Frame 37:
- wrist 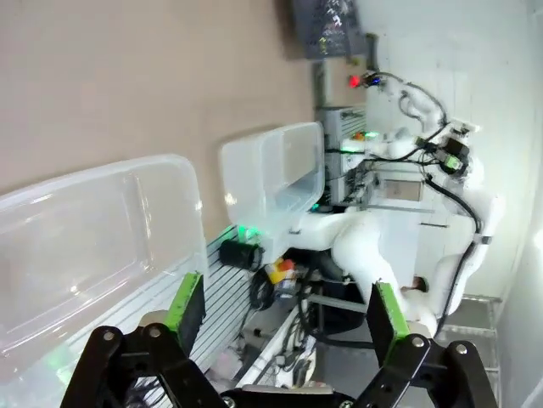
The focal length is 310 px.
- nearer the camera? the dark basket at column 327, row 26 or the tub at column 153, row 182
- the tub
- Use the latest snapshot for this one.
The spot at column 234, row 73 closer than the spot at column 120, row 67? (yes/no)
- no
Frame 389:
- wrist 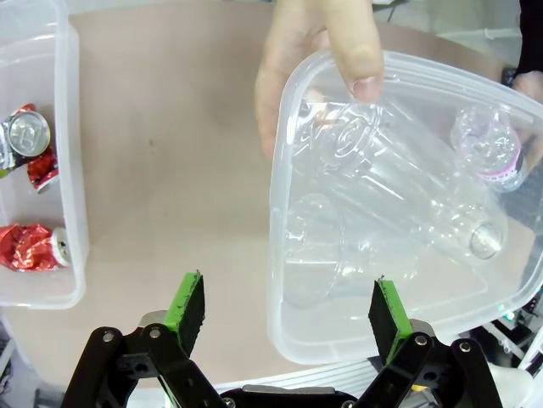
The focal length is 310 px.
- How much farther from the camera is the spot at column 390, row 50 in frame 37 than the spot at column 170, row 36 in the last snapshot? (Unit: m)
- 1.91 meters
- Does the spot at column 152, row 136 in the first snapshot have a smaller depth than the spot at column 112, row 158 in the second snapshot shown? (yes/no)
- no
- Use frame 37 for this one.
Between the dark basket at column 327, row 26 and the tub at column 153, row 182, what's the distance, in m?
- 0.59 meters
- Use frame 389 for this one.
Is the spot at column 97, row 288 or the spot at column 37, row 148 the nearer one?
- the spot at column 37, row 148
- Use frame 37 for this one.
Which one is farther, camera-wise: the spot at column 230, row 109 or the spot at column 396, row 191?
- the spot at column 396, row 191
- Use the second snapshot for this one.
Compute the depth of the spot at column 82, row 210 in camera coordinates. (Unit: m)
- 0.33 meters
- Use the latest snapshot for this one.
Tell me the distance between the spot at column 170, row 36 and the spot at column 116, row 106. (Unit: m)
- 0.10 meters
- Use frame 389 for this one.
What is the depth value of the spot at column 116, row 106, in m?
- 0.32 meters
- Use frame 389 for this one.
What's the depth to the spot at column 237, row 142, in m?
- 0.38 meters
